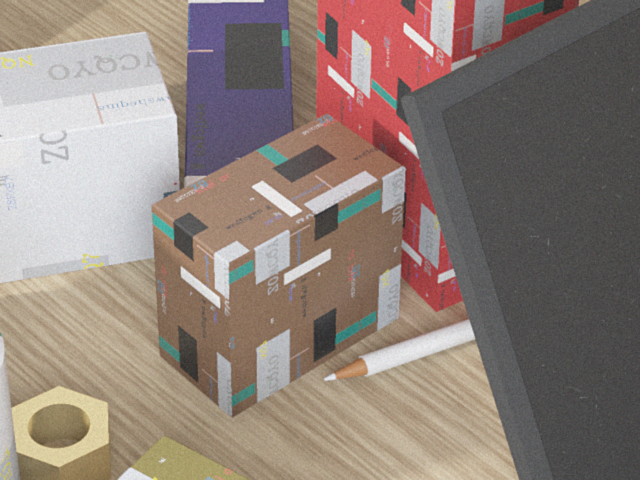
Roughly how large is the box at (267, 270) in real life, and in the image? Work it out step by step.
Actual span: about 11.5 cm
Edges: (158, 329), (403, 199)
Span in pixels = sqrt((403 - 158)^2 + (329 - 199)^2) = 277 px
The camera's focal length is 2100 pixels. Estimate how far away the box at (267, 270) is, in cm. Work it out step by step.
Distance from the camera = focal length * actual span / span in pixels = 2100 * 11.5 / 277 = 87.2 cm
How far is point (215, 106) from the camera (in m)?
0.955
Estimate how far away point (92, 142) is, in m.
0.884
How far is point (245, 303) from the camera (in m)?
0.824
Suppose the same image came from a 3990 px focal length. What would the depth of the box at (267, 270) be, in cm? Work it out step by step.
Distance from the camera = focal length * actual span / span in pixels = 3990 * 11.5 / 277 = 165.6 cm
